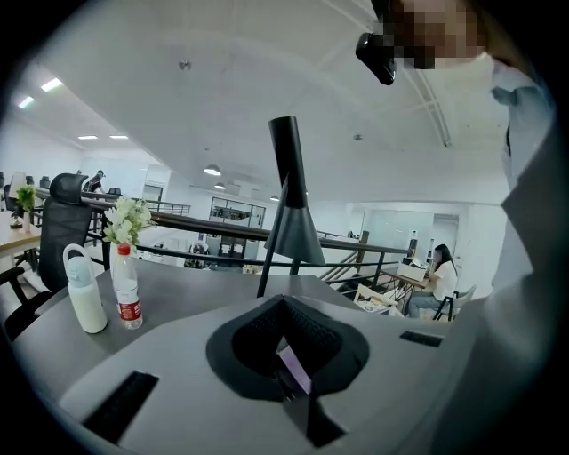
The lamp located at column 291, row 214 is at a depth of 0.24 m.
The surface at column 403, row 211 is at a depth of 3.82 m.
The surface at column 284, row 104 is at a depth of 2.16 m.
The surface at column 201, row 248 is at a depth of 5.78 m.
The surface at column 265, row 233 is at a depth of 0.89 m.
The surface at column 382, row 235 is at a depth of 4.24 m.
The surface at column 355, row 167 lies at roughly 3.69 m from the camera.
